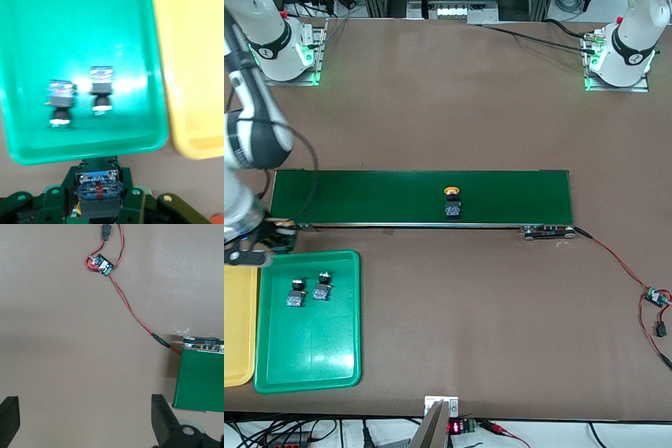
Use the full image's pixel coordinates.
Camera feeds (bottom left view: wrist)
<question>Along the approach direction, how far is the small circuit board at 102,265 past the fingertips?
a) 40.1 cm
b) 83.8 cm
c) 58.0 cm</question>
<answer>a)</answer>
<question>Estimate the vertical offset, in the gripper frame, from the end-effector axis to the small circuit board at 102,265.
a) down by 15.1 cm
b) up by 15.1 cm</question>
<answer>b)</answer>
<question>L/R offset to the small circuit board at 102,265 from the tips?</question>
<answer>Right by 1.4 cm.</answer>
